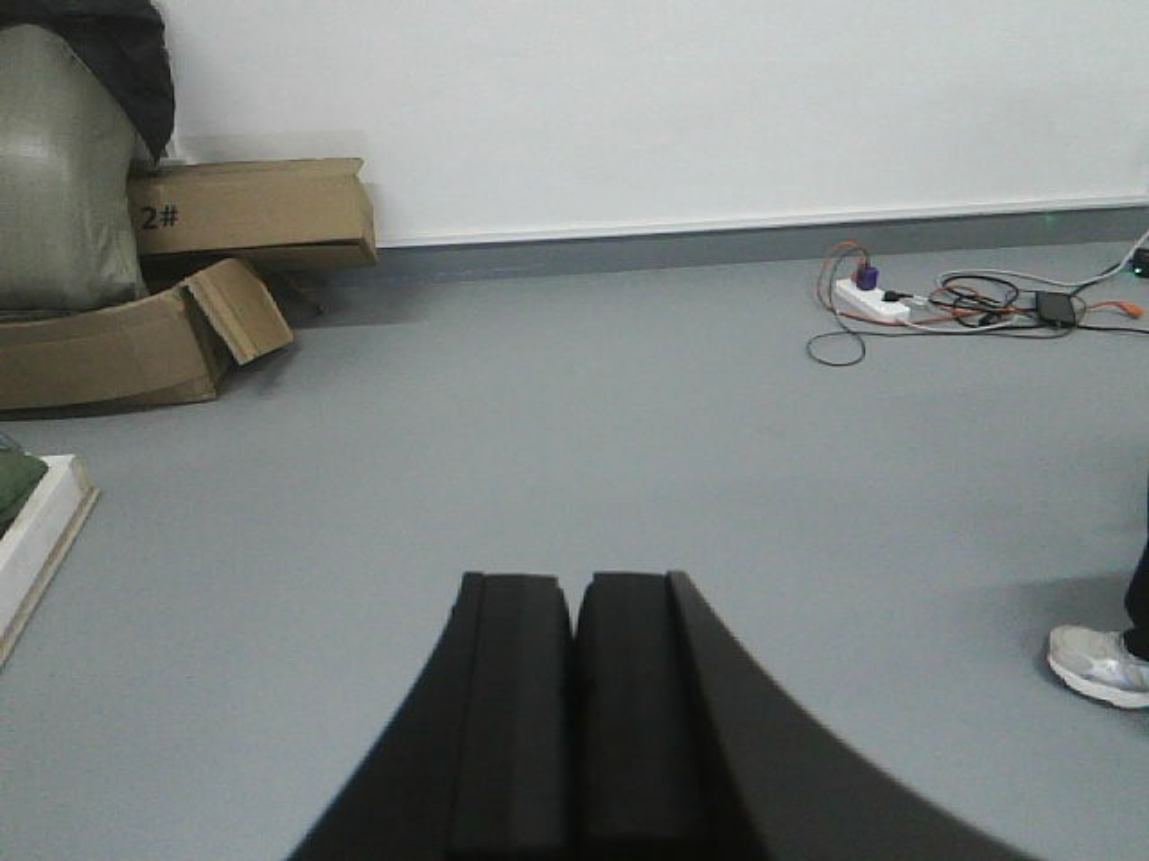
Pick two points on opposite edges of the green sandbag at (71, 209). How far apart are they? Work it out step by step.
Actual size ≈ 53.2 cm
Edges: (71, 54), (71, 309)
Size in pixels = 309 - 54 = 255 px
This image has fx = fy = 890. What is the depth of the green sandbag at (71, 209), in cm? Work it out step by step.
Depth = focal length * actual size / size in pixels = 890 * 53.2 / 255 = 185.7 cm
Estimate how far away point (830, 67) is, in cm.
220.8
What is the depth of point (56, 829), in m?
1.080
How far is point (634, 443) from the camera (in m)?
1.751
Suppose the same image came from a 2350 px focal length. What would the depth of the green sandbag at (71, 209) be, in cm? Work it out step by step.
Depth = focal length * actual size / size in pixels = 2350 * 53.2 / 255 = 490.3 cm
